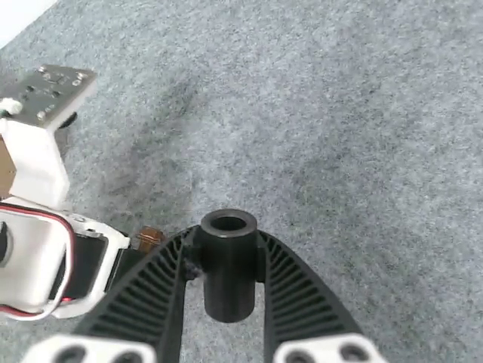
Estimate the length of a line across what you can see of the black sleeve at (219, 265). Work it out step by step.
Physical size ≈ 2.2 cm
Edges: (194, 265), (258, 265)
Apparent size = 258 - 194 = 64 px
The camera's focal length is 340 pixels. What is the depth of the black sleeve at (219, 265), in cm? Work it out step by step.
Depth = focal length * physical size / apparent size = 340 * 2.2 / 64 = 11.7 cm
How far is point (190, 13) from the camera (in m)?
0.330
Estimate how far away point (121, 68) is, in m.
0.333
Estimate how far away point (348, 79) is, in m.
0.252
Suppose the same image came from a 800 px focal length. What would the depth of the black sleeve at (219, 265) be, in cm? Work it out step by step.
Depth = focal length * physical size / apparent size = 800 * 2.2 / 64 = 27.5 cm
